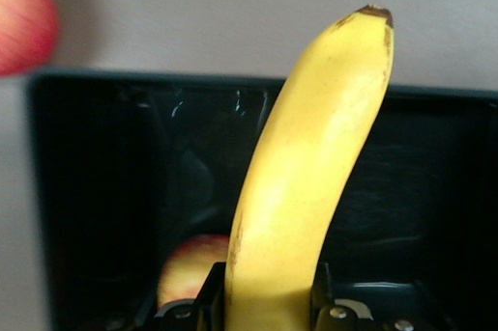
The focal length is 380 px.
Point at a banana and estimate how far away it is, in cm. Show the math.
Position in the image: (330, 100)
Edges: (245, 176), (337, 204)
Size in the image = √((337 - 245)² + (204 - 176)²) = 96 px
Real size ≈ 3.5 cm
Depth = focal length · real size / size in the image = 380 · 3.5 / 96 = 13.9 cm
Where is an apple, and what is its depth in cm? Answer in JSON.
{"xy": [20, 23], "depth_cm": 22.0}
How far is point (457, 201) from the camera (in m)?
0.321
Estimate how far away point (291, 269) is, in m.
0.133
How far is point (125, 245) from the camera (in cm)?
31.1
